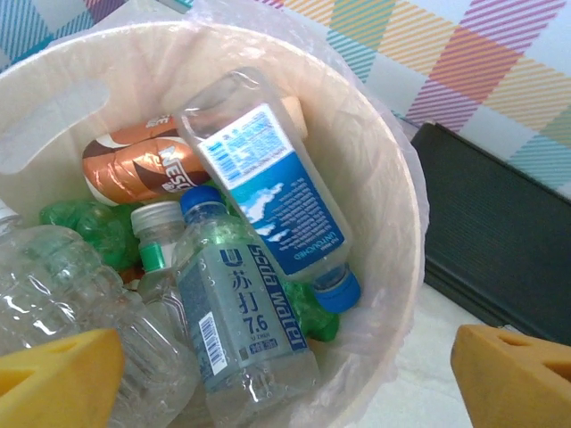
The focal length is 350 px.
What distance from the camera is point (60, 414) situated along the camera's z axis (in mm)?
69

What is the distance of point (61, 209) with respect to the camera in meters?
0.236

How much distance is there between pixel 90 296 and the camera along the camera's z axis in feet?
0.596

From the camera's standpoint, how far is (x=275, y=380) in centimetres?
18.4

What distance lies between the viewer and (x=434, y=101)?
21.70 inches

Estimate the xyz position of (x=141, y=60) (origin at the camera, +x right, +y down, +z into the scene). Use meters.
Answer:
(-0.102, -0.113, 0.252)

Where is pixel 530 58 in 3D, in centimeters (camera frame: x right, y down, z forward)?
(31.0, -19.6, 43.3)

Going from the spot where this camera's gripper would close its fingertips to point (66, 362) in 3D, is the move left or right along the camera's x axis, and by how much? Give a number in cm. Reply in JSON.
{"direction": "left", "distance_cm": 4.6}

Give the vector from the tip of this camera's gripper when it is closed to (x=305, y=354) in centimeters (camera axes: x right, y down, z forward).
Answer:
(1.3, 4.6, 11.1)

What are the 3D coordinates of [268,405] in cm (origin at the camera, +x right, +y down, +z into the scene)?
(-0.7, 9.9, 18.1)

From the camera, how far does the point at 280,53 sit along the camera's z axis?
0.243 m

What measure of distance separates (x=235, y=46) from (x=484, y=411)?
249mm

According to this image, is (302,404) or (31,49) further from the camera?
(31,49)

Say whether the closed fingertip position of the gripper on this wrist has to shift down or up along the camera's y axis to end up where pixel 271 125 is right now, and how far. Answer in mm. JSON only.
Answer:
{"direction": "up", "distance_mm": 80}

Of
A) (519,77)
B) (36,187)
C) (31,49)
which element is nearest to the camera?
(36,187)

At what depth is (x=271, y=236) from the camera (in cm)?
19.2

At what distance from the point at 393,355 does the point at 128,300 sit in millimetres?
142

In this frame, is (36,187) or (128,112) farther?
(128,112)

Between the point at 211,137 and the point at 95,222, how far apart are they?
0.125m

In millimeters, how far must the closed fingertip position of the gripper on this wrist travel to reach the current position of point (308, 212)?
105

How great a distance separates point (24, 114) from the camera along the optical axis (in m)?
0.219

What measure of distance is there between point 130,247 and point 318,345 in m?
0.155

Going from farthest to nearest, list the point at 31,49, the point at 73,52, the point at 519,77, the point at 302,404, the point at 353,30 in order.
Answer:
the point at 31,49, the point at 353,30, the point at 519,77, the point at 73,52, the point at 302,404

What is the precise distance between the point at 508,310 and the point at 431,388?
130mm

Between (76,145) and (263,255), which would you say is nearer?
(263,255)

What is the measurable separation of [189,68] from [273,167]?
0.465ft

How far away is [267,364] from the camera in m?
0.185
